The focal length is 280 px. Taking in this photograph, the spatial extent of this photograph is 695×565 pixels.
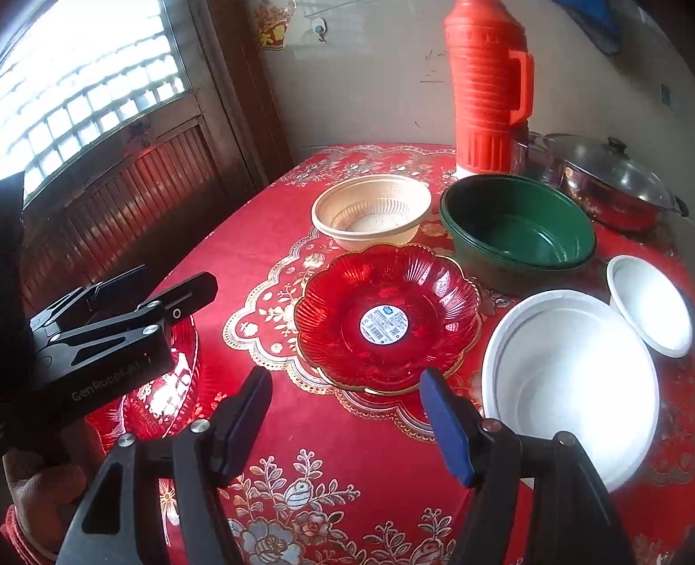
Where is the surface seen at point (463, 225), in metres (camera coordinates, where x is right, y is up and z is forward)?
(0.134, 0.067, 0.298)

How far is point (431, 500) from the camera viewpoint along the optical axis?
13.7 centimetres

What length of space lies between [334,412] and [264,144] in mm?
771

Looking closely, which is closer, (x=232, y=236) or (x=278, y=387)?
(x=278, y=387)

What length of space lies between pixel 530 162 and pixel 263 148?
70.6cm

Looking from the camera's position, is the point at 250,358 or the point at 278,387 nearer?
the point at 278,387

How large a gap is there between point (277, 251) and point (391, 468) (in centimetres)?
30.2

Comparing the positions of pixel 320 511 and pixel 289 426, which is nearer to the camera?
pixel 320 511

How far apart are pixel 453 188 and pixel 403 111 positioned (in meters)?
0.401

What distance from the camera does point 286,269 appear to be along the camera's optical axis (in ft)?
1.113

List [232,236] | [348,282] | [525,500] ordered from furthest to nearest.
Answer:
1. [232,236]
2. [348,282]
3. [525,500]

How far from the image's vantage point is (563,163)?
0.254 metres

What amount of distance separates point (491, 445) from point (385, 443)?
0.435ft

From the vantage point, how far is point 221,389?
233 mm

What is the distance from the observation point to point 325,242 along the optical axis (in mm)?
363

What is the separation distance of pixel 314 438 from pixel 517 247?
0.295 meters

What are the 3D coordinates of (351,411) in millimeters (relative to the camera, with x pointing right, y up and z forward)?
(3, -100, 200)

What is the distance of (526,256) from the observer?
0.272 metres

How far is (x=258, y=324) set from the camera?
283 mm

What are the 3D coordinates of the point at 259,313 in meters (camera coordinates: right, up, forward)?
(-0.097, -0.033, 0.294)

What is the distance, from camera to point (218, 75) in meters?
0.535

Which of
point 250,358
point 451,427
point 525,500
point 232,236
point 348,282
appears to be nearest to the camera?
point 451,427

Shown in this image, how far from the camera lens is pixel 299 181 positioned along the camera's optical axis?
1.781ft
